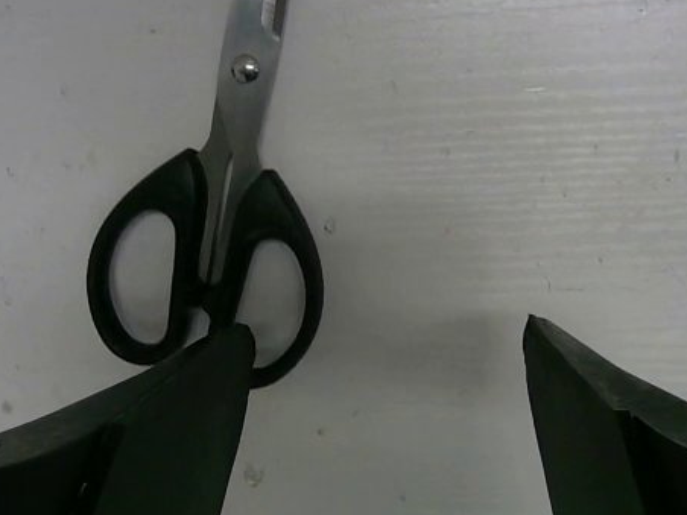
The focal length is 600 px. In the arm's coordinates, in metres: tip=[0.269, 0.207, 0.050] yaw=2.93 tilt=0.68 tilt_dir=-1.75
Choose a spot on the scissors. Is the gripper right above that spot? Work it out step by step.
Scissors: pixel (228, 205)
Spot straight below the gripper: (393, 307)
Gap right in the image ≈ -0.043 m
Gap up in the image ≈ 0.031 m
Image right, in the arm's axes = (cos(yaw), sin(yaw)) = (cos(2.93), sin(2.93)) = (-0.978, 0.210)
Image up, in the arm's axes = (-sin(yaw), cos(yaw)) = (-0.210, -0.978)
Move = gap right × image right + gap up × image up = -0.043 × (-0.978, 0.210) + 0.031 × (-0.210, -0.978) = (0.036, -0.039) m
Target = tip + move = (0.269, 0.207) + (0.036, -0.039) = (0.305, 0.168) m
Length of the move = √(0.036² + (-0.039)²) = 0.053 m
Lined up (within 0.02 m)? 0.053 ≥ 0.02, so no
